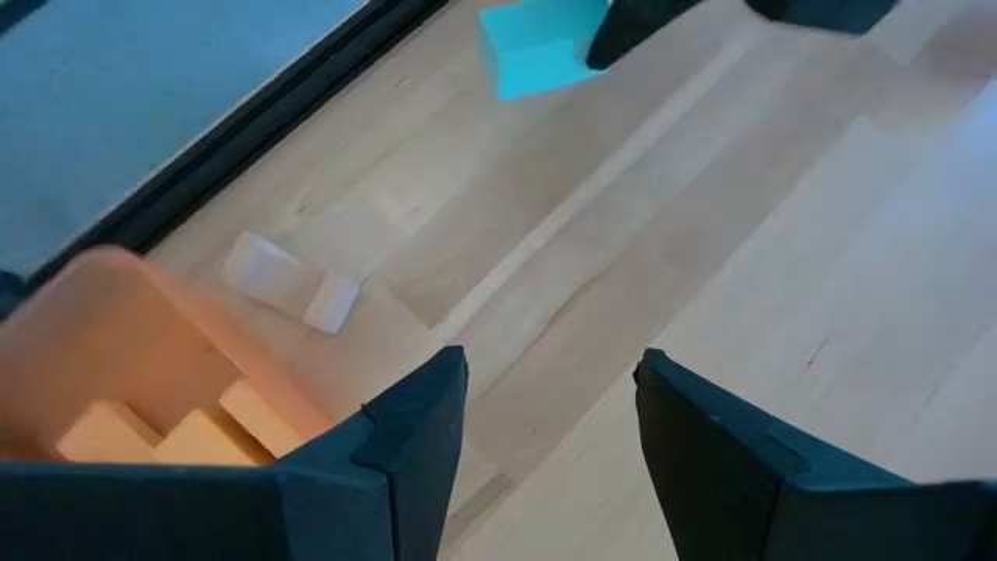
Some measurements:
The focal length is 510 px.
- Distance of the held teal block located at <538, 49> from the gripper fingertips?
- Distance is 18.3 cm.
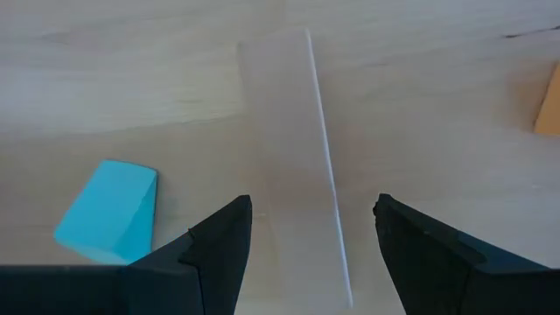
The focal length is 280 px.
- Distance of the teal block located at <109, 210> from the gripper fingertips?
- Distance is 9.5 cm.
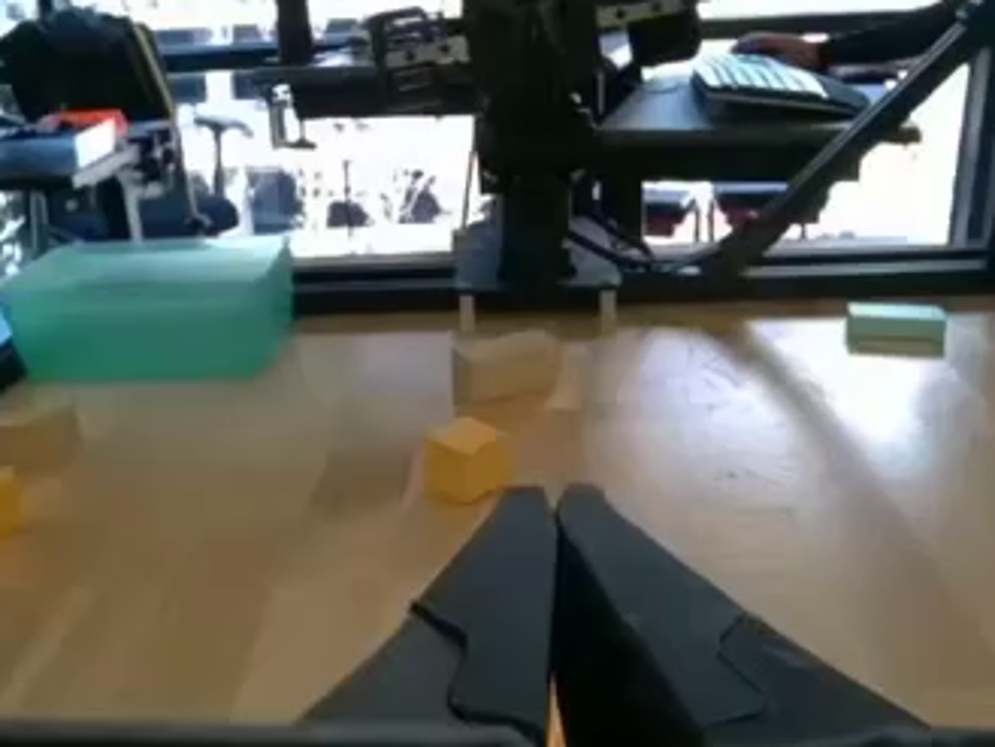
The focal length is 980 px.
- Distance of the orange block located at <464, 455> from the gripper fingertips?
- Distance is 37.2 cm.
